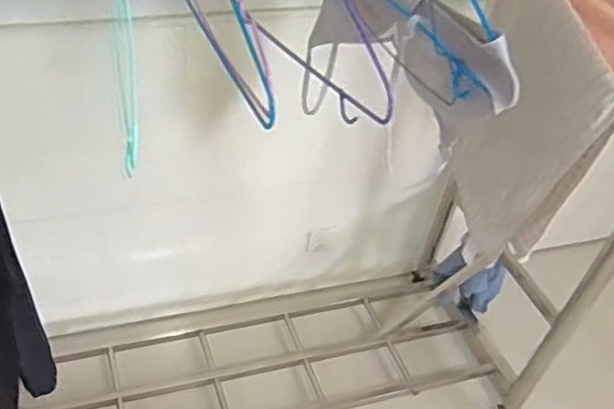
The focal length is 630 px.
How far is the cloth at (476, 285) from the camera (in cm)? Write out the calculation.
Edges: (437, 263), (487, 311)
Physical size ~ 19.4 cm
Size in the image = sqrt((487 - 437)**2 + (311 - 263)**2) = 69 px
Distance from the camera = focal length * physical size / size in the image = 630 * 19.4 / 69 = 177.1 cm
